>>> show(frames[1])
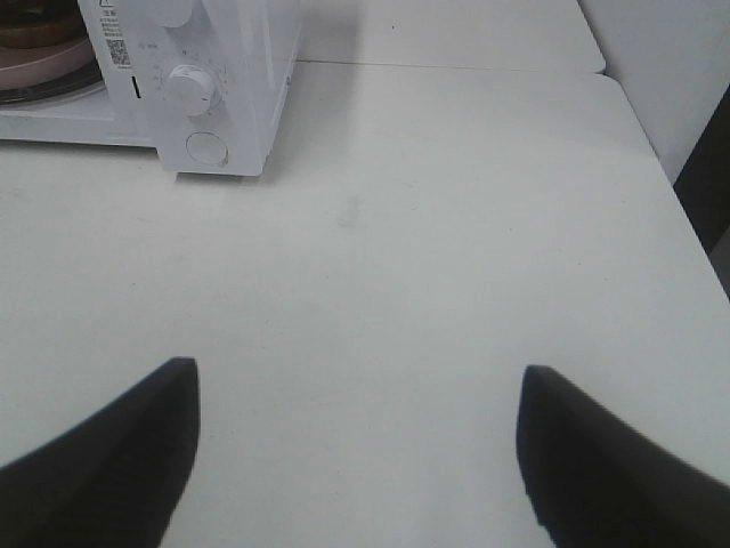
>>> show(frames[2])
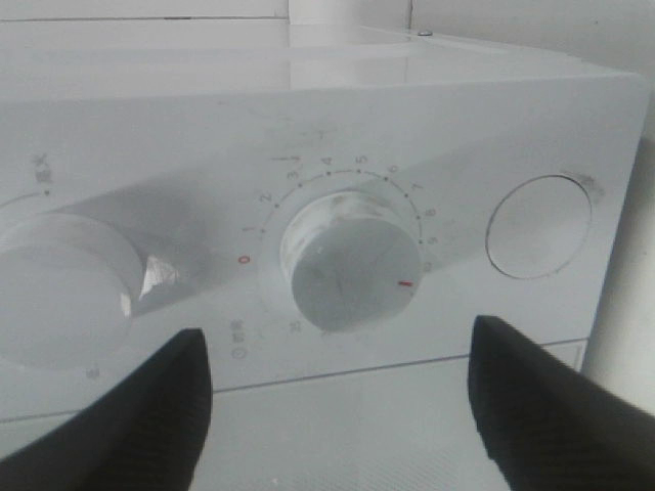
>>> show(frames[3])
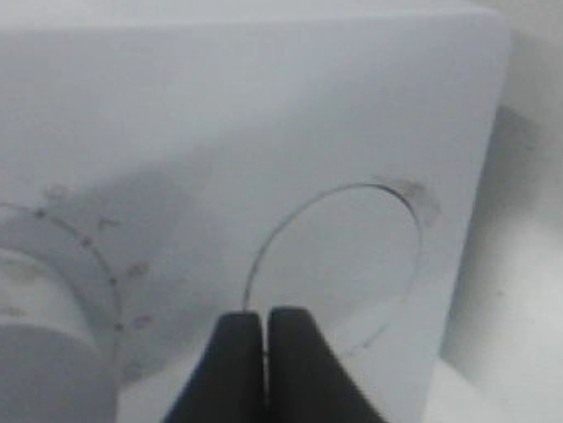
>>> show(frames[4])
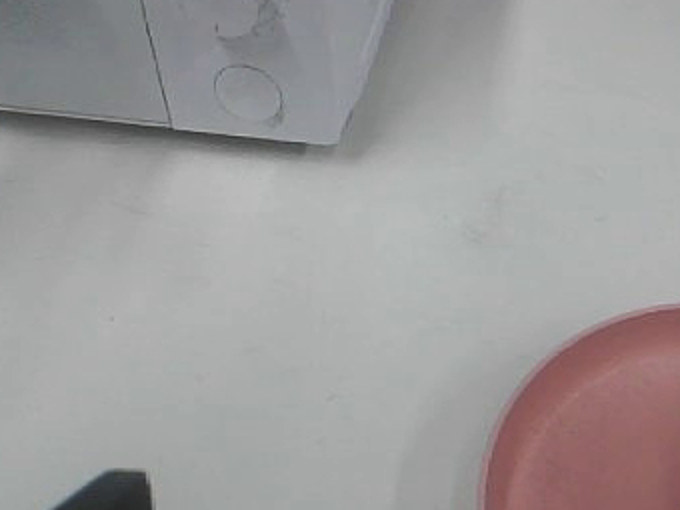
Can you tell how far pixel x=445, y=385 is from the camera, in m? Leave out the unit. 0.436
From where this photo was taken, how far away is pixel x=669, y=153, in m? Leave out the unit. 0.534
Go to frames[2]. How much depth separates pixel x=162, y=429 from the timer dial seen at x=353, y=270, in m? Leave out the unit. 0.036
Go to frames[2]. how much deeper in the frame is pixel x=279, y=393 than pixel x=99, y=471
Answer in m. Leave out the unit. 0.095
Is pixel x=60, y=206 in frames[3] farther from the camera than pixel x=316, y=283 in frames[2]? No.
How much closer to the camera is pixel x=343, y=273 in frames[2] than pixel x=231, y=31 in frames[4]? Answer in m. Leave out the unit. 0.347
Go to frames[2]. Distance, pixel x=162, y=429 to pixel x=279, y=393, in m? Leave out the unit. 0.072
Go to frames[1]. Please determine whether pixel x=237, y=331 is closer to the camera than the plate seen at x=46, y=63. Yes.
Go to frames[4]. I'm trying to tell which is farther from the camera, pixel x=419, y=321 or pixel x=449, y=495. pixel x=419, y=321
